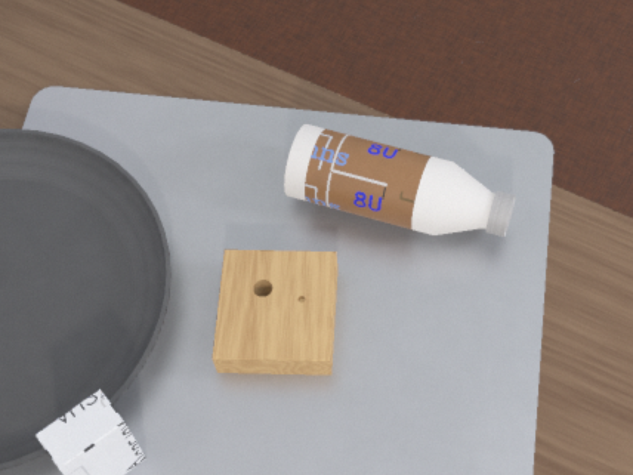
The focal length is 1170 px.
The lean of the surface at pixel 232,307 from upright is 90 degrees.
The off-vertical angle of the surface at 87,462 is 0 degrees.
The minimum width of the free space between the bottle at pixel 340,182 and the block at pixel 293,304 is 0.034 m.
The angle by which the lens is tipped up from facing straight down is 29 degrees.
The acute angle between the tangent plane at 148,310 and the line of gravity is 64 degrees.
